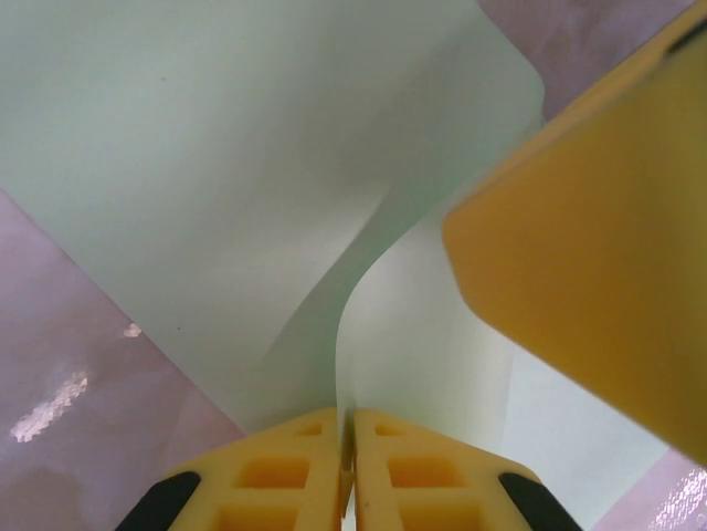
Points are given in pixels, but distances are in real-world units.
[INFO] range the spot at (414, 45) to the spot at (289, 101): 3 cm
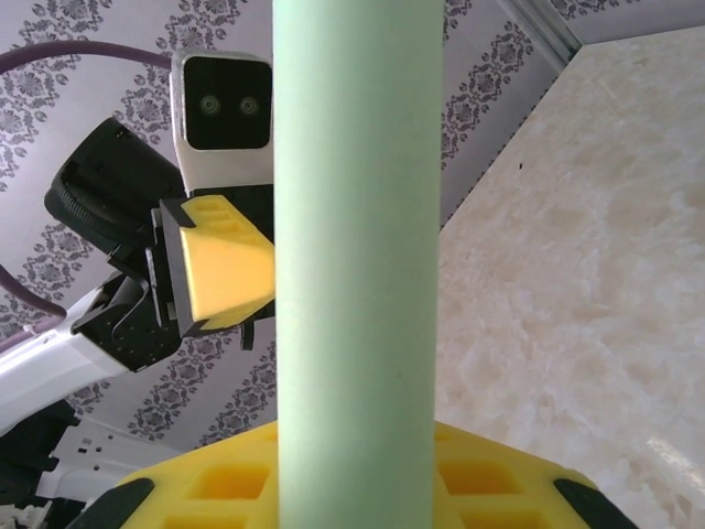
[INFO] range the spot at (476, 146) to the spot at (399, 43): 76 cm
